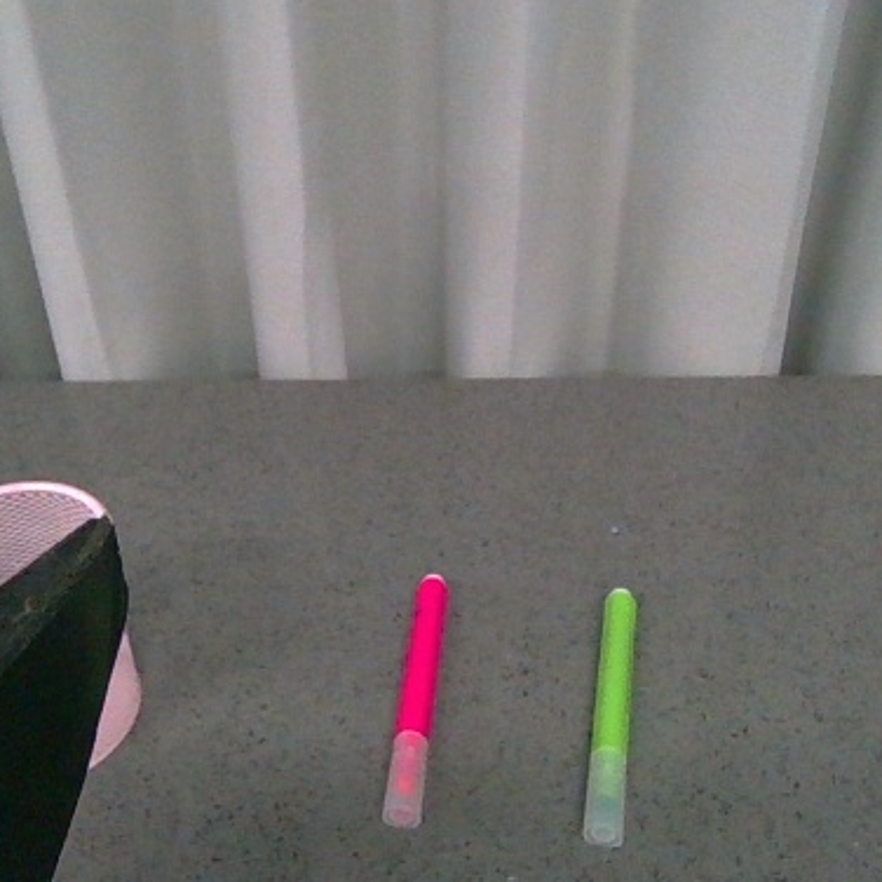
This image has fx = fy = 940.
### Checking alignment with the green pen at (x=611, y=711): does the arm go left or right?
right

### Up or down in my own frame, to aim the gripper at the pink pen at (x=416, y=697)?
down

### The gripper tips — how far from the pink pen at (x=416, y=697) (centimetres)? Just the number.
34.5

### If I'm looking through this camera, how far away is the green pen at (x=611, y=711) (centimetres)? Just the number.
40.9

